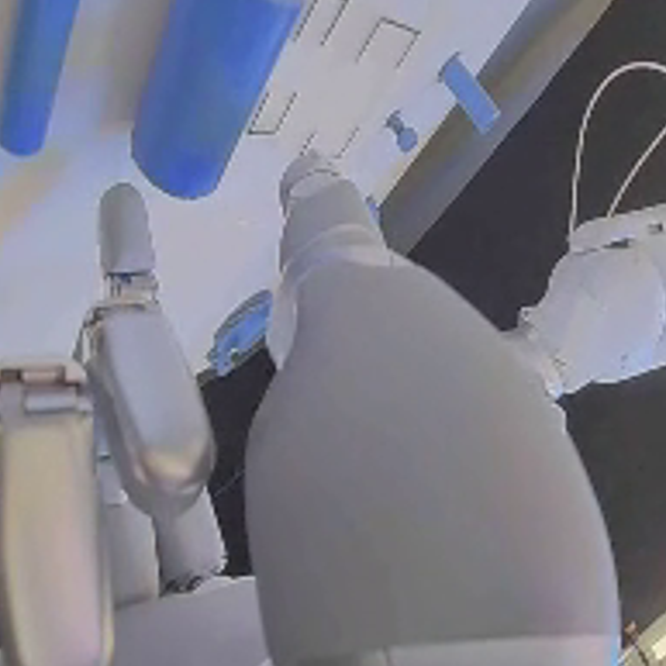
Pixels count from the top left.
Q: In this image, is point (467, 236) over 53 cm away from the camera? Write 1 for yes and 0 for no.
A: 1
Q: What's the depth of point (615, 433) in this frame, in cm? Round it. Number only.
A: 101
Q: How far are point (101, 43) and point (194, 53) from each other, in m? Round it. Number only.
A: 0.03
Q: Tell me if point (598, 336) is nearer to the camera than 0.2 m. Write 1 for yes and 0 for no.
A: 0
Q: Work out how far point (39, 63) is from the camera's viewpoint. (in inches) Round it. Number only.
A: 3
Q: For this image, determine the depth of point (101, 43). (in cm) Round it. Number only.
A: 11
